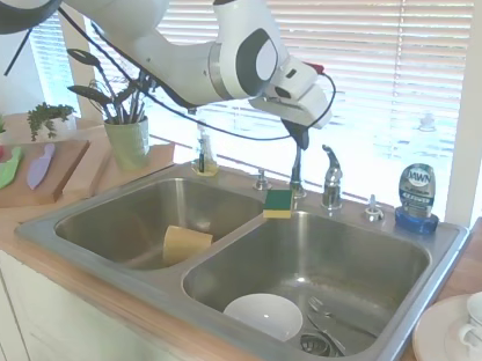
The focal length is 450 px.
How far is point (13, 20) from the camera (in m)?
0.335
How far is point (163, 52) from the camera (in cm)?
66.9
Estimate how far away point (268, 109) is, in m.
0.882
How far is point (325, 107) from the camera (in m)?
0.787
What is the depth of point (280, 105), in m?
0.834
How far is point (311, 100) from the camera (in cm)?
76.7
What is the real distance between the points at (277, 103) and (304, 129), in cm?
8.4
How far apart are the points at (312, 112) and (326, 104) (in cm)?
3.3
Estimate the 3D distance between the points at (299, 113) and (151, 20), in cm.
35.2
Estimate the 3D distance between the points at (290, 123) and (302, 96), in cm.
11.8
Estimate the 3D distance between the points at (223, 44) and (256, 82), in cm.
7.3
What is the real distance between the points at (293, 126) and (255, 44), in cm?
24.1
